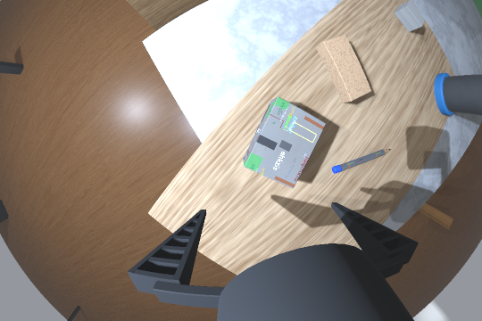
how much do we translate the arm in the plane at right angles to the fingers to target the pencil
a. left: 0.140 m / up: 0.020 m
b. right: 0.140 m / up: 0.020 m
b
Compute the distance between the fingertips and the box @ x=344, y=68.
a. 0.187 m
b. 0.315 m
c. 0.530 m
a
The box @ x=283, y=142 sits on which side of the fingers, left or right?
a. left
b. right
b
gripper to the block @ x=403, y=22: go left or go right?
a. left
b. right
b
